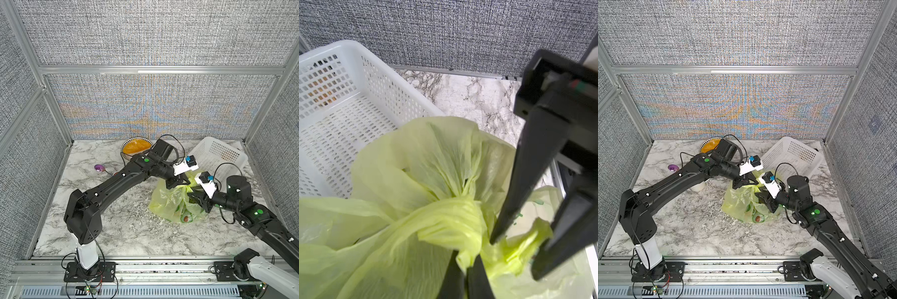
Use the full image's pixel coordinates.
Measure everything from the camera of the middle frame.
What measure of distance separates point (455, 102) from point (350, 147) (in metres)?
0.264

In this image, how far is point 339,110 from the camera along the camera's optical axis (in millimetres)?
416

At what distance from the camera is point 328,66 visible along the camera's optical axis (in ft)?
1.238

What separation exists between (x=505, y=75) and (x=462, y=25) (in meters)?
0.207

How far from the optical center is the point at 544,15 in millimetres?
422

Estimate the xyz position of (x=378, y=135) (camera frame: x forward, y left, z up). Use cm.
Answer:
(38.8, 15.4, 2.8)

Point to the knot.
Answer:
(451, 214)

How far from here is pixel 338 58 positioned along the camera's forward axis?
14.70 inches

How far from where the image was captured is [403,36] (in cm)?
50.1

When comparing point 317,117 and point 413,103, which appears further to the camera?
point 317,117

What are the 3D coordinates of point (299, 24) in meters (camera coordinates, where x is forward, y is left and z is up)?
(0.496, 0.400, 0.318)

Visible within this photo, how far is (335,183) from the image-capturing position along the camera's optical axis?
0.335m

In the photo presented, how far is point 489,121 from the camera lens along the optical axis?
1.394 feet

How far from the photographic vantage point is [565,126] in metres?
0.068

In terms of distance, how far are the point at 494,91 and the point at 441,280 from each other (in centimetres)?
46.1

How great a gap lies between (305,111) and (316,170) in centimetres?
13.4

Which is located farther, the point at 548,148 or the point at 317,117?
the point at 317,117

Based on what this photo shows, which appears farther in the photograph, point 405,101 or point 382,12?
point 382,12
